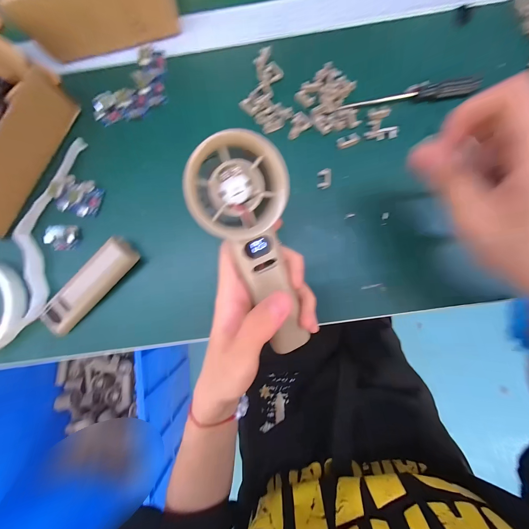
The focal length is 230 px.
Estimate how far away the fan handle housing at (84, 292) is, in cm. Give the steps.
Opposite edges: (130, 244), (48, 329)
Actual size ≈ 11.5 cm
Apparent size = √((130 - 48)² + (329 - 244)²) = 118 px
Depth = focal length · actual size / apparent size = 230 · 11.5 / 118 = 22.4 cm
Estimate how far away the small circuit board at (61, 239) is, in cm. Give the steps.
Opposite edges: (42, 237), (80, 237)
Actual size ≈ 3.8 cm
Apparent size = 80 - 42 = 38 px
Depth = focal length · actual size / apparent size = 230 · 3.8 / 38 = 23.0 cm
